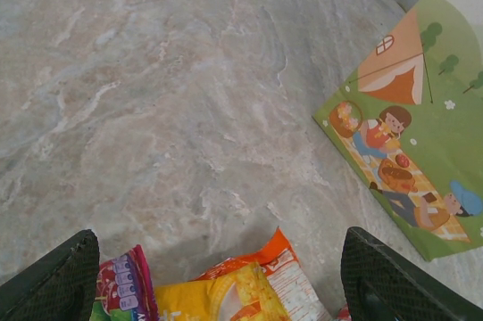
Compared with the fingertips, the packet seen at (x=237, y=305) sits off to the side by 0.013 m right.
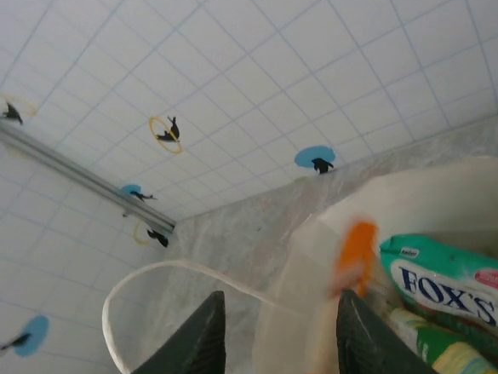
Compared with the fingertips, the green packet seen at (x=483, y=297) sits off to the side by 0.125 m right.
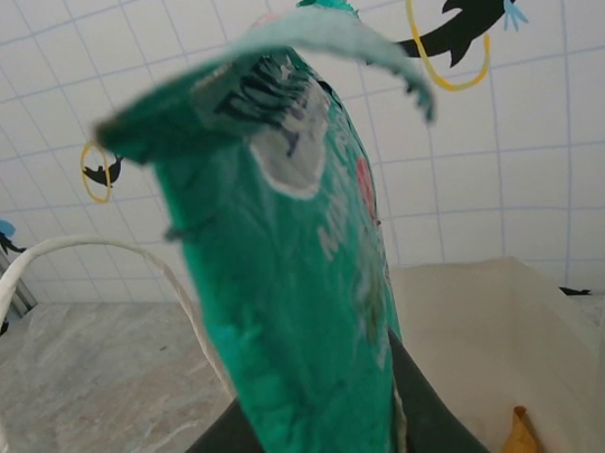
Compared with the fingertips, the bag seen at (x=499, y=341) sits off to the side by 0.148 m right.
